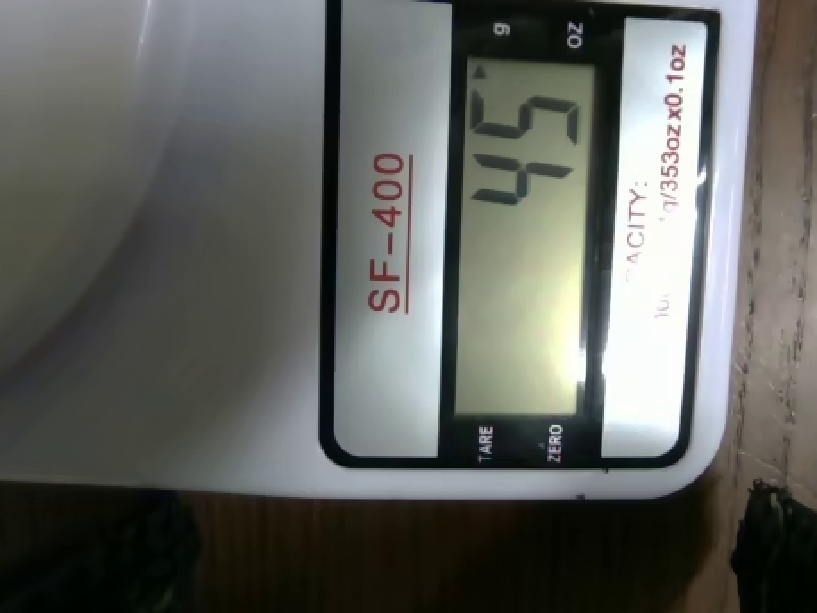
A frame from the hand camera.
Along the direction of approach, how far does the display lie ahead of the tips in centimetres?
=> ~1.3cm
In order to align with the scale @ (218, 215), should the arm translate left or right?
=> left
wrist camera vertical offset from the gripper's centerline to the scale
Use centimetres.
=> up 4.9cm
